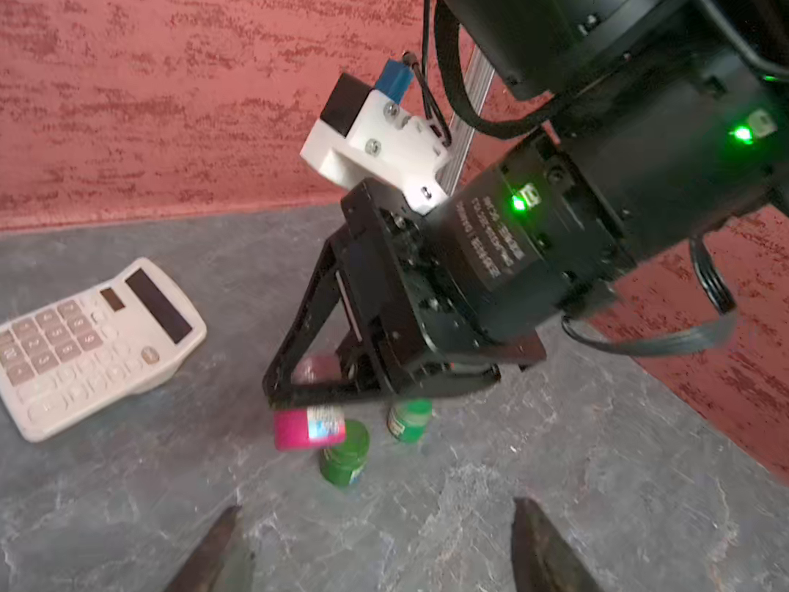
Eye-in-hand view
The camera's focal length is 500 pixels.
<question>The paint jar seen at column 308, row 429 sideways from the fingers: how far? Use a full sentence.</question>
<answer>The lateral shift required before the jaws line up with the paint jar seen at column 308, row 429 is 1.2 in to the left.</answer>
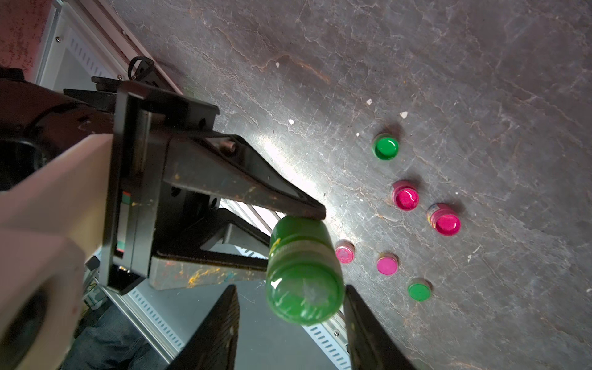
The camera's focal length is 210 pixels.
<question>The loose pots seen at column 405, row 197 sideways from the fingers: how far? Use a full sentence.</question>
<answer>The lateral shift required before the jaws line up with the loose pots seen at column 405, row 197 is 6.0 in to the right.</answer>
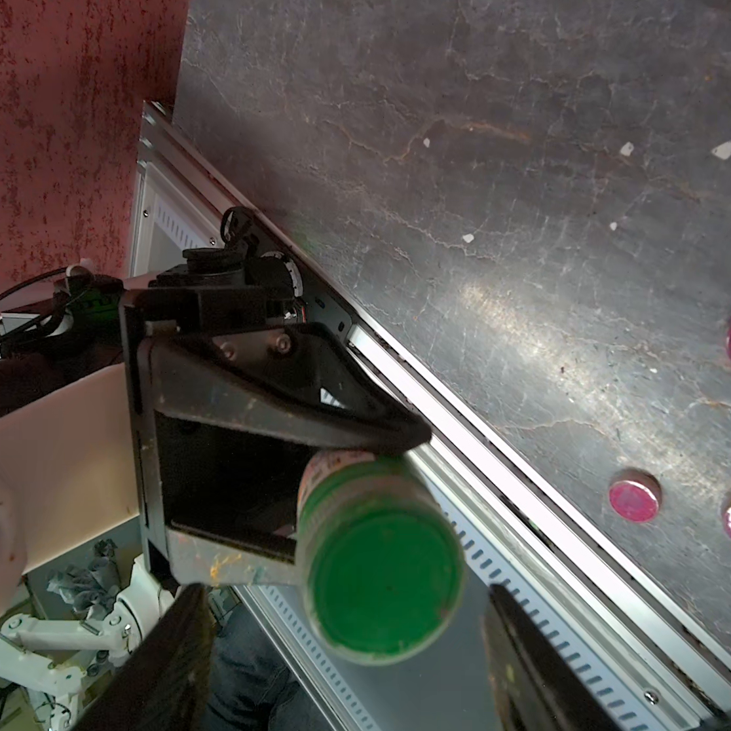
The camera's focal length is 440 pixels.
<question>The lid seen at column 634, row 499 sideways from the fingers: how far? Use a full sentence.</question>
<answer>The lateral shift required before the jaws line up with the lid seen at column 634, row 499 is 8.1 in to the right.</answer>
